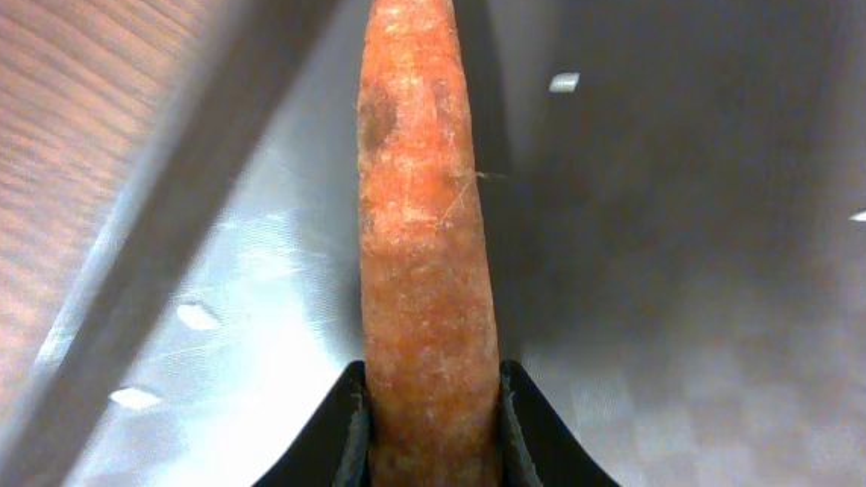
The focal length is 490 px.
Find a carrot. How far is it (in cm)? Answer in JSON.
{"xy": [428, 304], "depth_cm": 7.9}
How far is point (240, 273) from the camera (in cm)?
11.0
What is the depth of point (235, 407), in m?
0.115
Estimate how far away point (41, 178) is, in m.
0.110
